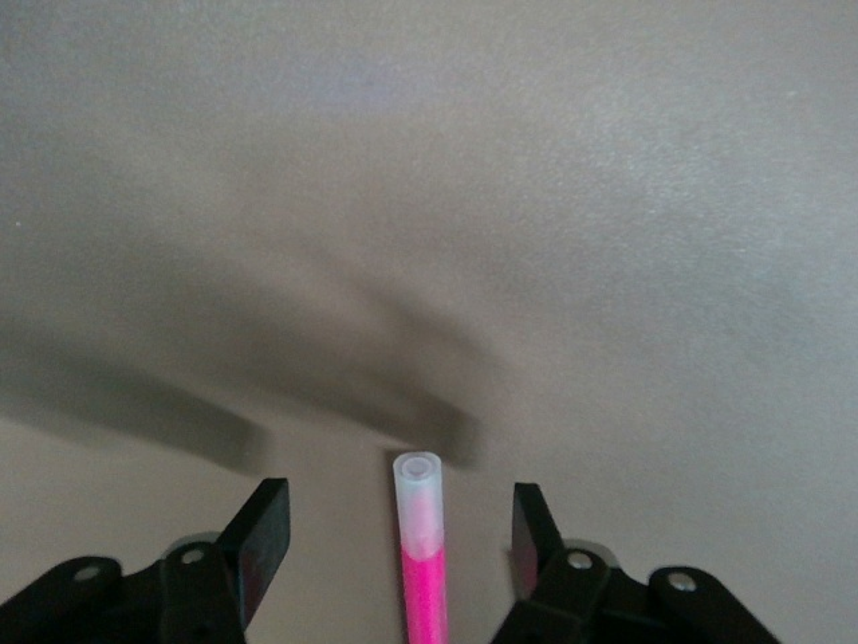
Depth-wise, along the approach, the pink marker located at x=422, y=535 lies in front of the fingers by 9 mm.
